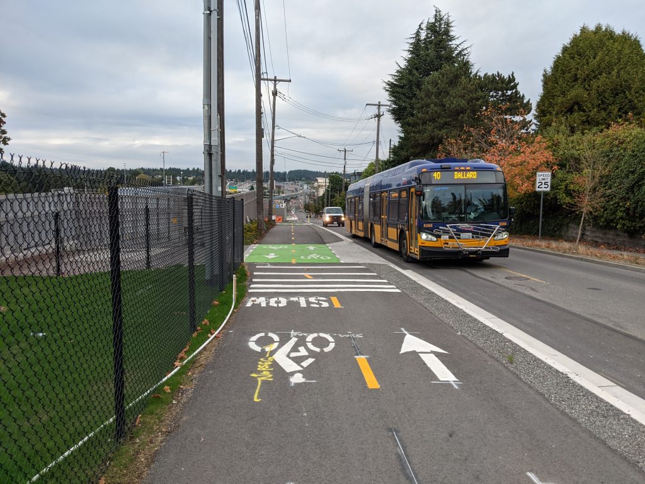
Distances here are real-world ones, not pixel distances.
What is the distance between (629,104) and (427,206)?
28.5m

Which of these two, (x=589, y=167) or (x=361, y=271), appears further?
(x=589, y=167)

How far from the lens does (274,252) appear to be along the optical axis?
20688mm

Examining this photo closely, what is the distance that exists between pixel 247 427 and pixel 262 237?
80.5 feet

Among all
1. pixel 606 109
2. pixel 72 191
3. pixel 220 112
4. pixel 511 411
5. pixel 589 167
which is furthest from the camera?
pixel 606 109

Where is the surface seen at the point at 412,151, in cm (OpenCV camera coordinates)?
(854, -860, 4797)

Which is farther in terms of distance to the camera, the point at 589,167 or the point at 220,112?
the point at 589,167

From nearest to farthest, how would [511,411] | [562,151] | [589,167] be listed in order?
[511,411], [589,167], [562,151]

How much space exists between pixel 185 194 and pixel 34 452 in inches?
144

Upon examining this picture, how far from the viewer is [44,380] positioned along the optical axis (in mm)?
5156

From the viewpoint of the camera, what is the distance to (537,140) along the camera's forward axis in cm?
2712

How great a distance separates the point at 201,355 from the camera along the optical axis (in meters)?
6.59

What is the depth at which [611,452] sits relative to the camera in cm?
394

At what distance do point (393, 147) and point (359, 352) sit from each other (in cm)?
4679

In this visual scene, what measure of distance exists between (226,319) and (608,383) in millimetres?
5644

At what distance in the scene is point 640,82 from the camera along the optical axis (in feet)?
114

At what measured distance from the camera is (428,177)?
15.2 meters

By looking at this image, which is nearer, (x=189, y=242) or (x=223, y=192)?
(x=189, y=242)

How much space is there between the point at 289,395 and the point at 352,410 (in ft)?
2.43

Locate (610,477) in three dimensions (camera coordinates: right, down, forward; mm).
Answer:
(2031, 1662, 3561)

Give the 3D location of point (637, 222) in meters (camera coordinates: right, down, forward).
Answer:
(13.26, -0.84, 21.23)

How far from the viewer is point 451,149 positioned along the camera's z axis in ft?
125

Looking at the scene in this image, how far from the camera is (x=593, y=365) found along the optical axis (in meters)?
6.18
